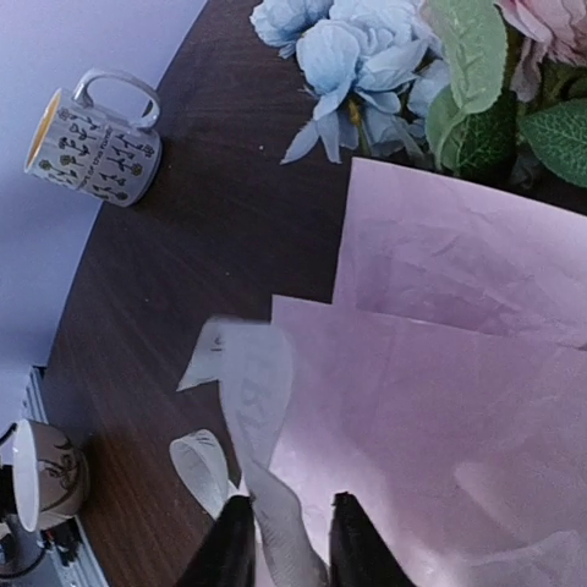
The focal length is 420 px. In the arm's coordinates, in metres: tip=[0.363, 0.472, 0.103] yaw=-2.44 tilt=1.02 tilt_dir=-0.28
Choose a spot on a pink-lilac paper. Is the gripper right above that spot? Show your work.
Pink-lilac paper: pixel (504, 453)
Where the gripper would land: (292, 513)
Error right in the image ≈ 0.046 m
Error up in the image ≈ 0.011 m
Image right, in the arm's axes = (cos(yaw), sin(yaw)) = (cos(-2.44), sin(-2.44)) = (-0.764, -0.645)
Image up, in the arm's axes = (-sin(yaw), cos(yaw)) = (0.645, -0.764)
Move = error right × image right + error up × image up = 0.046 × (-0.764, -0.645) + 0.011 × (0.645, -0.764) = (-0.028, -0.038) m
Goal = tip + move = (0.363, 0.472) + (-0.028, -0.038) = (0.335, 0.434) m
Length of the move = √((-0.028)² + (-0.038)²) = 0.047 m
Lined up (within 0.02 m)? 0.047 ≥ 0.02, so no
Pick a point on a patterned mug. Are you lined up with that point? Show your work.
Patterned mug: pixel (88, 149)
Where the gripper would land: (292, 513)
Error right in the image ≈ -0.231 m
Error up in the image ≈ 0.254 m
Image right, in the arm's axes = (cos(yaw), sin(yaw)) = (cos(-2.44), sin(-2.44)) = (-0.764, -0.645)
Image up, in the arm's axes = (-sin(yaw), cos(yaw)) = (0.645, -0.764)
Move = error right × image right + error up × image up = -0.231 × (-0.764, -0.645) + 0.254 × (0.645, -0.764) = (0.340, -0.045) m
Goal = tip + move = (0.363, 0.472) + (0.340, -0.045) = (0.703, 0.427) m
Length of the move = √(0.340² + (-0.045)²) = 0.343 m
Lined up (within 0.02 m)? 0.343 ≥ 0.02, so no
